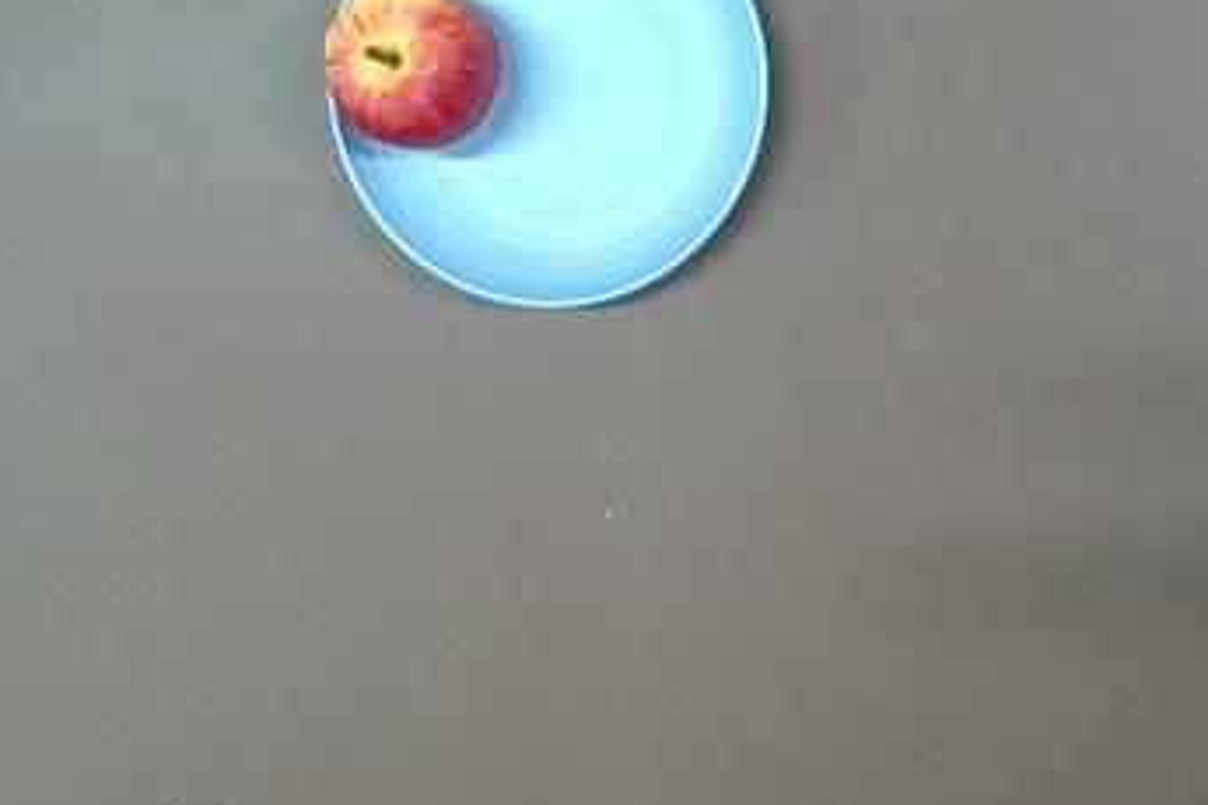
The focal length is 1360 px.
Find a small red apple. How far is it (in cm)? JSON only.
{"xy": [411, 47], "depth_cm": 57.3}
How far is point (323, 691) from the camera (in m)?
0.682
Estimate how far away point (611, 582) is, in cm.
66.7
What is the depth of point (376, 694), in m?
0.681
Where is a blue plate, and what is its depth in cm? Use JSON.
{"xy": [614, 152], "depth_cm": 62.9}
